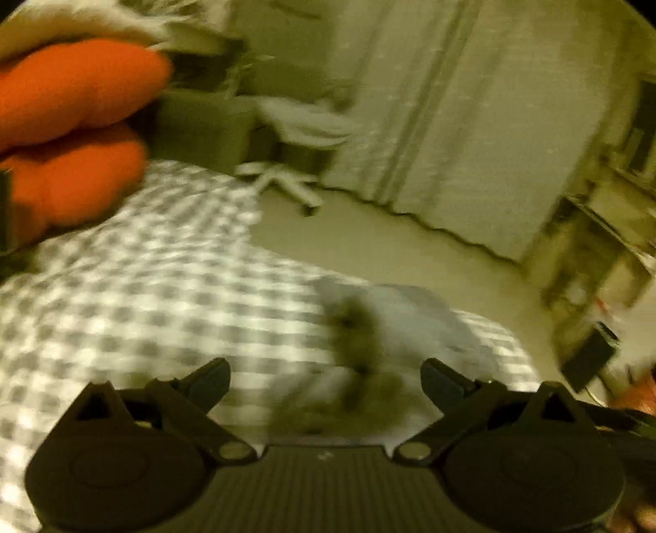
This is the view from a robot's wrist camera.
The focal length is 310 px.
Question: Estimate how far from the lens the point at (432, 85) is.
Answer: 1.42 m

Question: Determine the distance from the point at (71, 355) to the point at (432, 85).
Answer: 1.81 m

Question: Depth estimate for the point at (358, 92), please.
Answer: 1.49 m

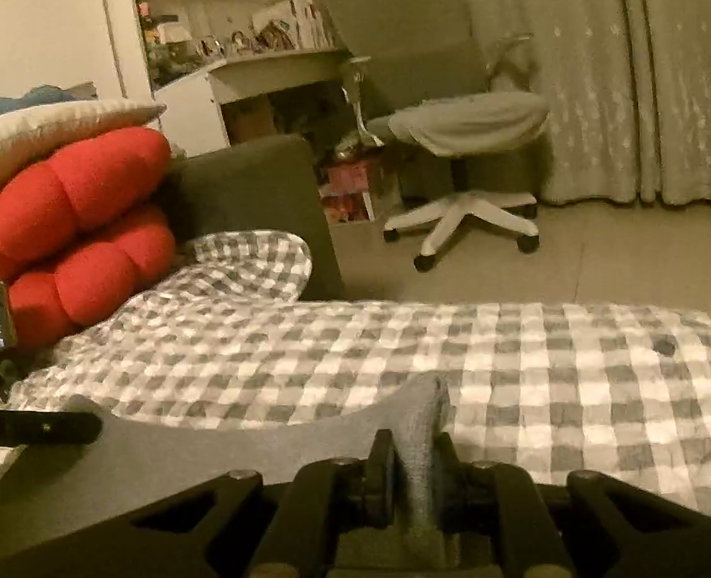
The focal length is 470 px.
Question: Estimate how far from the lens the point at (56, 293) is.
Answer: 0.53 m

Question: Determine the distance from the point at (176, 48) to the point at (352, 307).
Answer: 1.32 m

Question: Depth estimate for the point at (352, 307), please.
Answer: 0.42 m

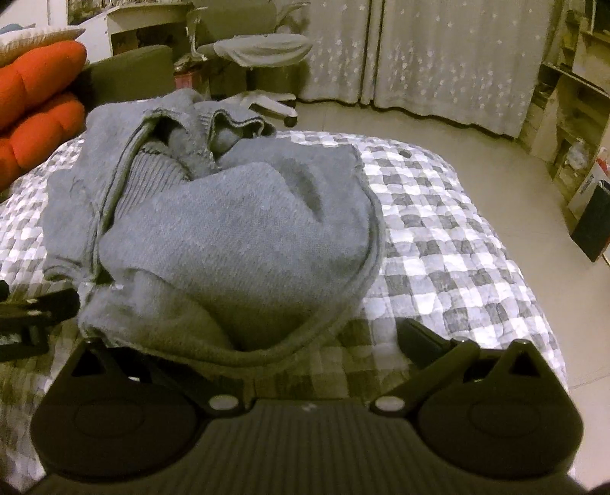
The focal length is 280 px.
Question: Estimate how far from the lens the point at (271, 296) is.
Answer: 0.12 m

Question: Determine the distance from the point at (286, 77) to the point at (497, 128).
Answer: 1.48 m

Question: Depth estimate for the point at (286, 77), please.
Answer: 1.50 m

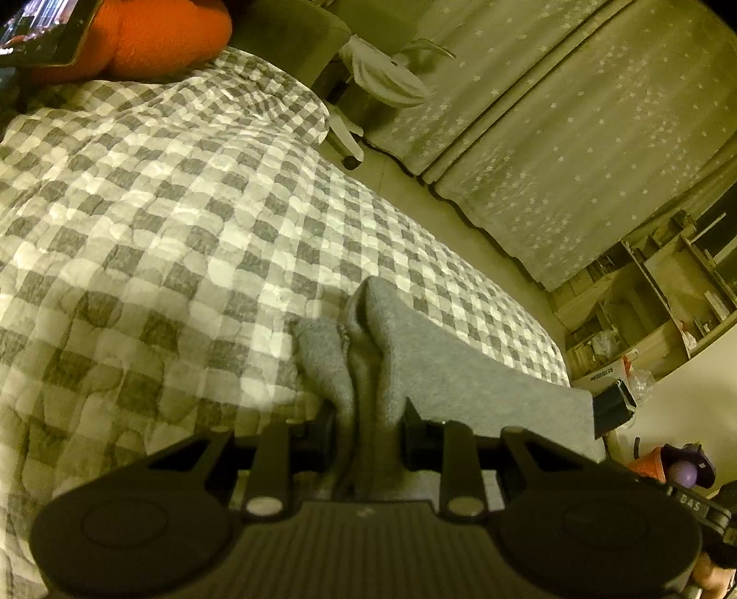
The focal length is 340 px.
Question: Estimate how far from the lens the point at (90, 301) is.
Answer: 0.12 m

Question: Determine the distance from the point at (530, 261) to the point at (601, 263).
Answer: 0.55 m

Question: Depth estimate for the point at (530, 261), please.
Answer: 2.03 m

